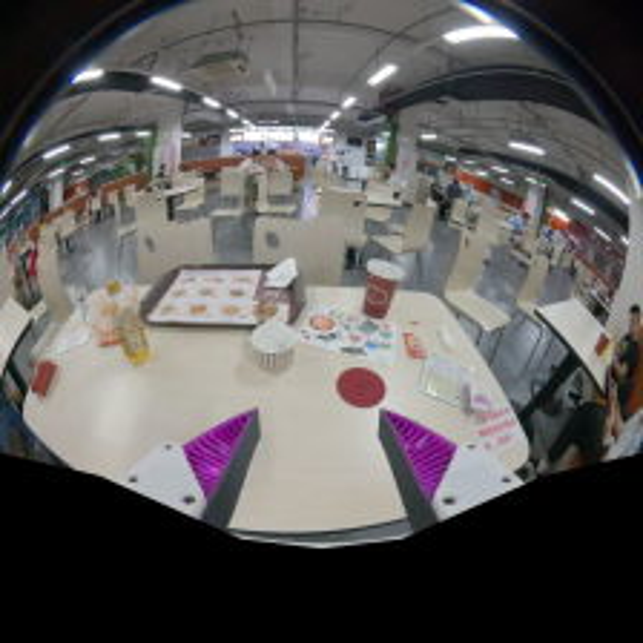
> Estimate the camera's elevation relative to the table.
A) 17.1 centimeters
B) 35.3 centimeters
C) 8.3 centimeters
B
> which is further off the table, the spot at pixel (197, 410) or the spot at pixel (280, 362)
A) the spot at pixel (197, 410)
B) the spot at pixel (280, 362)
B
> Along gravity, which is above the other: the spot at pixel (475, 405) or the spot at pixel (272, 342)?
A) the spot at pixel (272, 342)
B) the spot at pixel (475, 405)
A
